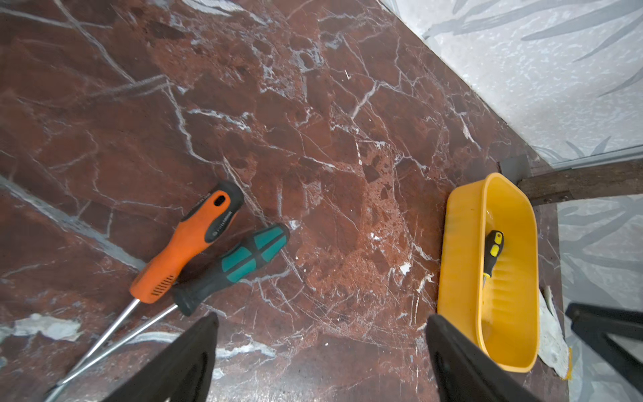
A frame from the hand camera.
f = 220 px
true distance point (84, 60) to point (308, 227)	22 centimeters
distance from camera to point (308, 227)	25 centimeters
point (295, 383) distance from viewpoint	22 centimeters
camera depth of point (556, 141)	60 centimeters
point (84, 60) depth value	17 centimeters
